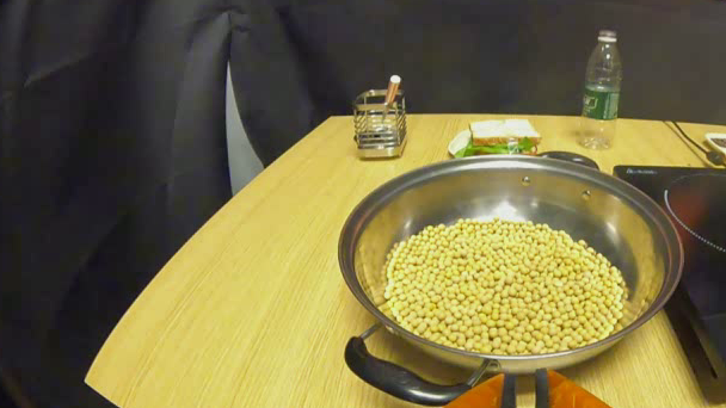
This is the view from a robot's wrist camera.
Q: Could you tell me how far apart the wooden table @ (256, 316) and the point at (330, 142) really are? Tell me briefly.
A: Approximately 0.474 meters.
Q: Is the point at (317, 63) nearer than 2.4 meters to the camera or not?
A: yep
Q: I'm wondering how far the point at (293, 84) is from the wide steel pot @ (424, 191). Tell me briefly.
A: Somewhere around 0.758 meters.
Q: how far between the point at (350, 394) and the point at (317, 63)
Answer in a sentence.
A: They're about 0.906 meters apart.
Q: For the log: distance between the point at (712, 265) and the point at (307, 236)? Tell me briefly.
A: Close to 0.422 meters.
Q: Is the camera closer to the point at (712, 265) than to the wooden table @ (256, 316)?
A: yep
